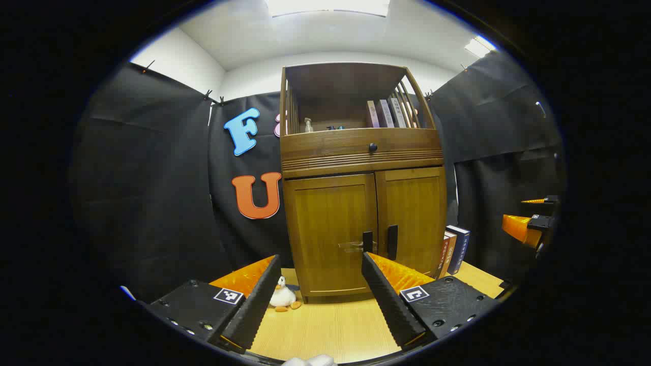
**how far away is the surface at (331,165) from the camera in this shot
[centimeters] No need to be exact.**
That's 45 centimeters.

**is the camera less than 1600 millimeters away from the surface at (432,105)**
Yes.

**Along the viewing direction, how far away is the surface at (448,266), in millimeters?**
I'd estimate 453 millimeters.

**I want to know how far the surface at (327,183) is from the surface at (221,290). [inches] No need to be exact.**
Best guess: 16 inches.

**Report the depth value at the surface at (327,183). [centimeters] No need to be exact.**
Estimated at 45 centimeters.

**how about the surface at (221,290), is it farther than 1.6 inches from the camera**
Yes.

